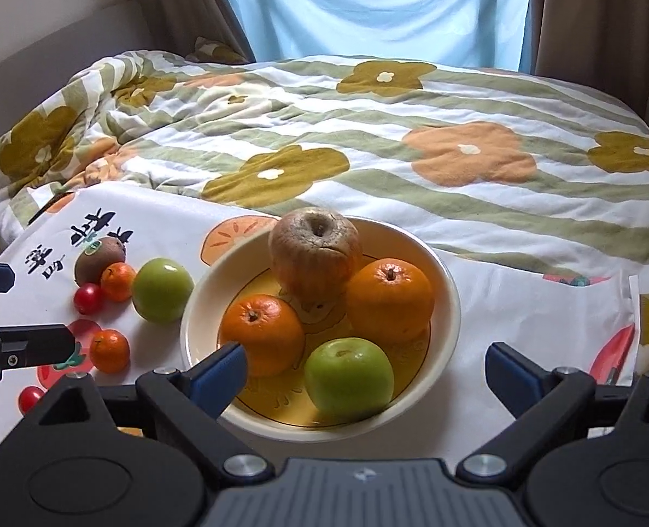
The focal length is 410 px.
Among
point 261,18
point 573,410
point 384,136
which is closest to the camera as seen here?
point 573,410

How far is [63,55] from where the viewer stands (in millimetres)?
1189

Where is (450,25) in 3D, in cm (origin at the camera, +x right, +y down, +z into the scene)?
(45.1, -88.9, 127.7)

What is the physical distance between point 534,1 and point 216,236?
1292mm

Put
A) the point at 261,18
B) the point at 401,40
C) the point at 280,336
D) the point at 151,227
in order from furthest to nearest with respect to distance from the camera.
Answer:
the point at 261,18 > the point at 401,40 > the point at 151,227 > the point at 280,336

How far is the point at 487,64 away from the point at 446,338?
1.440 meters

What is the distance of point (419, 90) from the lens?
3.327ft

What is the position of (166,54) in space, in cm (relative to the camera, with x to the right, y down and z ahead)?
(-69.9, -88.6, 149.3)

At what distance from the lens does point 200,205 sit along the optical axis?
18.23 inches

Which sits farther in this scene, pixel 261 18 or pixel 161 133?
pixel 261 18

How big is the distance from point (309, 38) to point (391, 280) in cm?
159.1

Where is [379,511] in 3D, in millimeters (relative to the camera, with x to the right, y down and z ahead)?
(7, 34, 48)

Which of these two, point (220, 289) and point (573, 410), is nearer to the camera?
point (573, 410)

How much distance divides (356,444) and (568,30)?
4.415 ft

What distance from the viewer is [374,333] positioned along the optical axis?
10.41 inches

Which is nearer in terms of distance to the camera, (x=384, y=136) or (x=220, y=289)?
(x=220, y=289)

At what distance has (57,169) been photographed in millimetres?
984

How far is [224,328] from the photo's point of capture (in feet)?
0.877

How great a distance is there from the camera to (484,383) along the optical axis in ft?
0.831

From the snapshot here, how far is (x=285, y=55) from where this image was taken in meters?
1.626

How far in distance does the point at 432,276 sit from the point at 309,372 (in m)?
0.119

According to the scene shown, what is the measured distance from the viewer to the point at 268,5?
1486mm

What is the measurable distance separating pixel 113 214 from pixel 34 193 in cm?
71.7
